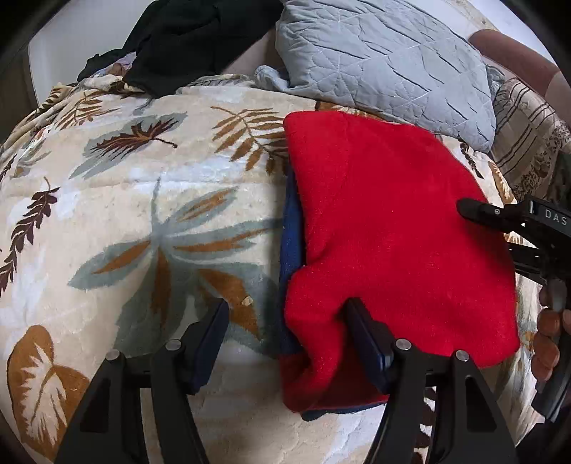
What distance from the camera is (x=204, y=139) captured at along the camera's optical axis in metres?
0.206

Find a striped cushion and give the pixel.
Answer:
(525, 132)

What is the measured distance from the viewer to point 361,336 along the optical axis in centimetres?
8.4

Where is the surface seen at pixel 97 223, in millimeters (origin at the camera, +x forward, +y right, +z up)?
(132, -155, 18)

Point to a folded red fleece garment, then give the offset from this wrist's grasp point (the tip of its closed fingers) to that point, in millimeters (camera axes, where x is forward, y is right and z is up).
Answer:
(385,228), offset (-7, 62, 45)

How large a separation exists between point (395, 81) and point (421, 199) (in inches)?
10.10

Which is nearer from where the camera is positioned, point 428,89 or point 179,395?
point 179,395

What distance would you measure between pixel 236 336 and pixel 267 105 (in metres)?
0.284

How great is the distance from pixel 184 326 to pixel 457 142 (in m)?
0.531

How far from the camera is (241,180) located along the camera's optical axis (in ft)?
0.603

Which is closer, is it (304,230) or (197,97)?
(304,230)

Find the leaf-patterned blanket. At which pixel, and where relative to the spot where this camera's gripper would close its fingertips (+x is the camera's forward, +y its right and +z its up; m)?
(143,200), offset (0.022, -0.117, 0.072)

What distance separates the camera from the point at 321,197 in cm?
12.9

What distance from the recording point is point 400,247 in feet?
0.387

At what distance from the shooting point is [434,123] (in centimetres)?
29.2

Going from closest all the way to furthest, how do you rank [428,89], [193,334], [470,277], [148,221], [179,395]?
[179,395] → [193,334] → [470,277] → [148,221] → [428,89]

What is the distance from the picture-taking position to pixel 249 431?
3.49 inches

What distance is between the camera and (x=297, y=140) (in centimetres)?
15.0

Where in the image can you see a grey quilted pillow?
(385,54)

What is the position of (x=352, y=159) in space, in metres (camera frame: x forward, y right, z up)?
(0.150, 0.051, 0.064)
